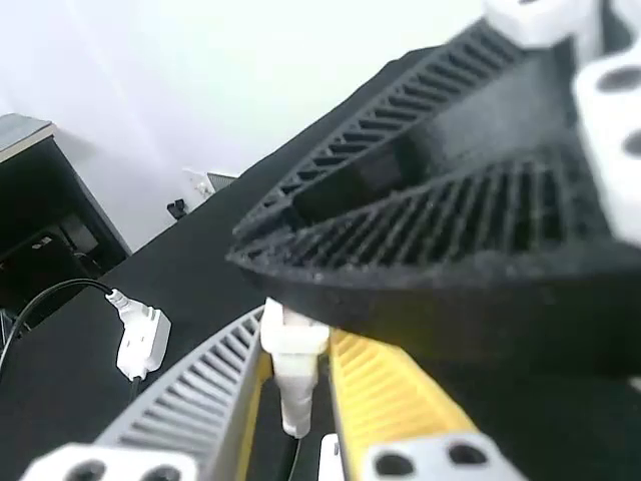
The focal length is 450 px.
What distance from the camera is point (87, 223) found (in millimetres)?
1619

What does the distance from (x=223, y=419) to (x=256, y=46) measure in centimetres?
94.8

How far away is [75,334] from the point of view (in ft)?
1.42

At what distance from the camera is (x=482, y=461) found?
0.243ft

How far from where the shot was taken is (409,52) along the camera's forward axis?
736 millimetres

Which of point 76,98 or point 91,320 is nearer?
point 91,320

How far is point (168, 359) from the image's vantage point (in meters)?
0.36

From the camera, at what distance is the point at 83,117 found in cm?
153.2

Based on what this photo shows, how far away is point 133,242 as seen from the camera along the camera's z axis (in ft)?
6.02

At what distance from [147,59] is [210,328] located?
1.04 meters

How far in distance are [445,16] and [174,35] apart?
0.67 metres

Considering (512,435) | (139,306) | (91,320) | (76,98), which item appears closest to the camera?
(512,435)

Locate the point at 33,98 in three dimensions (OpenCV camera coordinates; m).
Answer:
(-0.935, -0.460, 1.549)

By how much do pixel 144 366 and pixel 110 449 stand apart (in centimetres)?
29.2

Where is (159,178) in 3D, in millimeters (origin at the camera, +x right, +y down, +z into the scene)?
(-545, -203, 1658)

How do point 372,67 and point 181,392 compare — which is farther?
point 372,67

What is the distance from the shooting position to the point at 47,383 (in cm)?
38.8
